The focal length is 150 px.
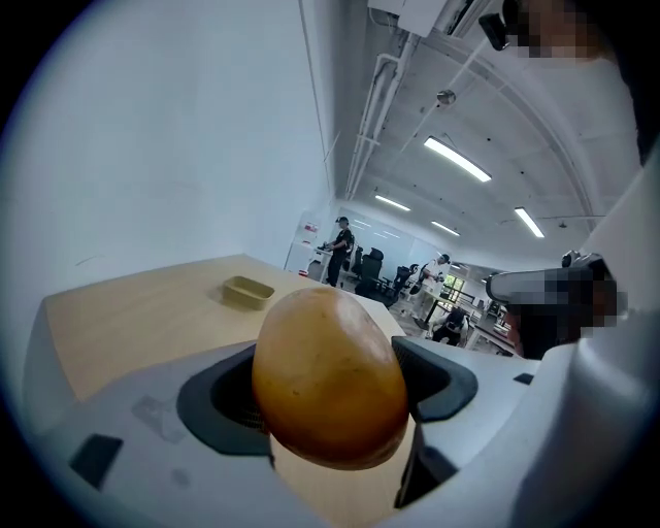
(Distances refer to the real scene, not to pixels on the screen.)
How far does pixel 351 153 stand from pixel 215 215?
3.674 meters

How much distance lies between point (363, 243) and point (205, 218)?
4661 millimetres

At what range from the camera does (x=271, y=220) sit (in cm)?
118.9

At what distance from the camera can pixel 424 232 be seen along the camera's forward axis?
4.721 meters

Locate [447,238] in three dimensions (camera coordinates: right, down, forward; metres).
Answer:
(3.899, -0.836, 4.594)

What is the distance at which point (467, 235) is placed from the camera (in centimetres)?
438.2

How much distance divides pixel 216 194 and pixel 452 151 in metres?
2.564

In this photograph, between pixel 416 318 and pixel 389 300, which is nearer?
pixel 389 300

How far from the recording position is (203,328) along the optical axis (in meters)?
0.274

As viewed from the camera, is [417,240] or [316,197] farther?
[417,240]

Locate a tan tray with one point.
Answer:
[249, 293]

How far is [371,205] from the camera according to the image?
187.19 inches

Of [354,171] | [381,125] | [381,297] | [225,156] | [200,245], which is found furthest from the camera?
[354,171]

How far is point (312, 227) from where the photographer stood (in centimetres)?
200.9

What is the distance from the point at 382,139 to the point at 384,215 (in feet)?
7.581

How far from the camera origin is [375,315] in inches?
29.33

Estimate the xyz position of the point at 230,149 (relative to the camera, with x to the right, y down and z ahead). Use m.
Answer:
(-0.425, -0.476, 0.494)

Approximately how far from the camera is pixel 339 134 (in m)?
2.109
